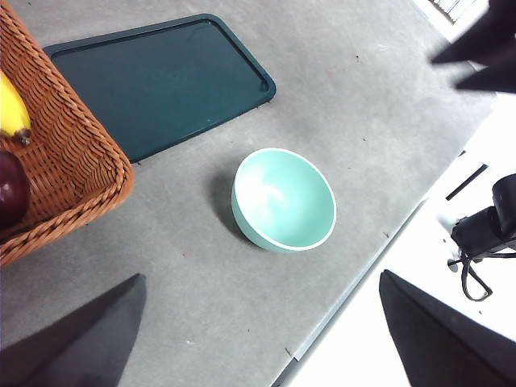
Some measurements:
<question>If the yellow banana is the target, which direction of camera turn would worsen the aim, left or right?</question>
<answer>right</answer>
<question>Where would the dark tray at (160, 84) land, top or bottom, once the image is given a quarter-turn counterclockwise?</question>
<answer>bottom</answer>
